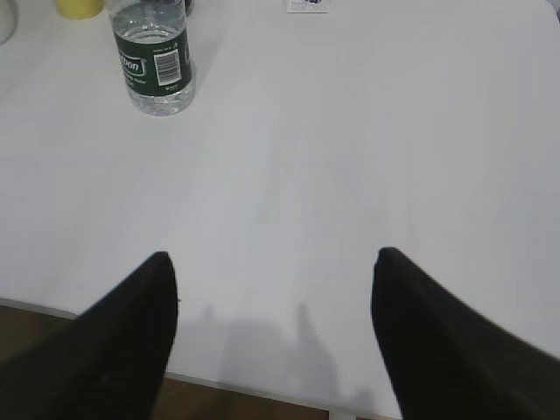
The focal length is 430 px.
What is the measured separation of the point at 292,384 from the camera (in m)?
0.257

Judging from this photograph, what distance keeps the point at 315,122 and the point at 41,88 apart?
0.249 meters

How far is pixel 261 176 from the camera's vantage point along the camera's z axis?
349mm

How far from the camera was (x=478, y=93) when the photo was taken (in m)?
0.426

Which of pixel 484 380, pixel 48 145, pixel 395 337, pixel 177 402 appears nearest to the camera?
pixel 484 380

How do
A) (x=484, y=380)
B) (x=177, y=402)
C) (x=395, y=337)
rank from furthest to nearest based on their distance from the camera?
(x=177, y=402), (x=395, y=337), (x=484, y=380)

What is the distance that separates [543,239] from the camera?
12.98 inches

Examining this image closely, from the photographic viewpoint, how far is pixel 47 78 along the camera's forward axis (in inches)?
15.73

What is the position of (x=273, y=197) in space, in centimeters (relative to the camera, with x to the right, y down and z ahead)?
(-0.7, 0.2, 33.7)

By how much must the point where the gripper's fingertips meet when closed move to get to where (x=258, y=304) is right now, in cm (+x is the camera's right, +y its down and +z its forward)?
(-1.4, 4.8, 16.3)

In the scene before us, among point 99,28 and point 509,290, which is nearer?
point 509,290

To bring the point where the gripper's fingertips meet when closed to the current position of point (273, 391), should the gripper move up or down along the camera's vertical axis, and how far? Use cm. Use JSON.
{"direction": "down", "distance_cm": 9.1}

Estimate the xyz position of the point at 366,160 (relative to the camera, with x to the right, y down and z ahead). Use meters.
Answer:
(0.072, -0.029, 0.365)

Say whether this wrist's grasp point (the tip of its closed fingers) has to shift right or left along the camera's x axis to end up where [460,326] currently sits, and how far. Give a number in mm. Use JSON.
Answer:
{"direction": "right", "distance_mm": 34}

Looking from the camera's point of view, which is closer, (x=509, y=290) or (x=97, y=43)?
(x=509, y=290)

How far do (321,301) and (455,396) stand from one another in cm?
21.9

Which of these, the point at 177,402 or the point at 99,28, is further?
the point at 99,28

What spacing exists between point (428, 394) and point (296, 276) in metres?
0.215

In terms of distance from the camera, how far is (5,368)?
68mm

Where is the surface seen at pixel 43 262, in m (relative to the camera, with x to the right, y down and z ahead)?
(-0.161, 0.046, 0.292)

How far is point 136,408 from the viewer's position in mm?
89

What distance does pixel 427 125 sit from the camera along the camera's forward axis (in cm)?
39.5

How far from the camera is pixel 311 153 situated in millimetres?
367

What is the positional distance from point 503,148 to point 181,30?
292 mm

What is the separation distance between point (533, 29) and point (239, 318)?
47.2 centimetres

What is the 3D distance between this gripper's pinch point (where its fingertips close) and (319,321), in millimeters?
171

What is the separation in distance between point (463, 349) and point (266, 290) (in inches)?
8.87
